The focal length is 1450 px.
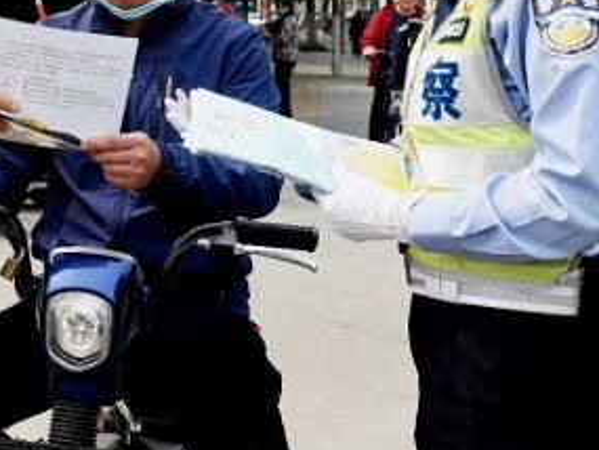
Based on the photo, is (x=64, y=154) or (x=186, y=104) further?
(x=64, y=154)

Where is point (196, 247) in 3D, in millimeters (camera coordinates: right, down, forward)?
(-199, 43, 2822)

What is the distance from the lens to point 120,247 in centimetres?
296

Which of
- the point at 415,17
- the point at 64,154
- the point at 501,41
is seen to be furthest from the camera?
the point at 415,17

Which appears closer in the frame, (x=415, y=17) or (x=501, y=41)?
(x=501, y=41)

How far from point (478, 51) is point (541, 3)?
0.41ft

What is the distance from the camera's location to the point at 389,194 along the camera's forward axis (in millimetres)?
2200

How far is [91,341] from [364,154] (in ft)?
2.05

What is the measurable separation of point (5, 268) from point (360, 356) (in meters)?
3.57

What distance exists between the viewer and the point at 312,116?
19.3 meters

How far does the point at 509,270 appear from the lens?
219cm

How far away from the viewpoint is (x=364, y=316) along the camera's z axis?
7.26m

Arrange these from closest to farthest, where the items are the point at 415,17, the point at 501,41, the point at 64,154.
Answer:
the point at 501,41, the point at 64,154, the point at 415,17

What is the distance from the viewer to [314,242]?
2.83 m

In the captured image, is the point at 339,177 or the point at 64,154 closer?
the point at 339,177

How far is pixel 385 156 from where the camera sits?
231 cm

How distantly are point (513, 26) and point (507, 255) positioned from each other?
0.33m

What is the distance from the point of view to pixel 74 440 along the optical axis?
8.44 feet

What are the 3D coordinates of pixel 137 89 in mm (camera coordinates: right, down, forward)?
(-346, -290, 3095)

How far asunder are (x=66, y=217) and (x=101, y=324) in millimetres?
525

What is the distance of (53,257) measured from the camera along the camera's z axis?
8.83 feet

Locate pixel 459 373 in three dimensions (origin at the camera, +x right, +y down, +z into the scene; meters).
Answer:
(0.24, 0.22, 2.24)

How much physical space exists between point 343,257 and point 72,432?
632 cm
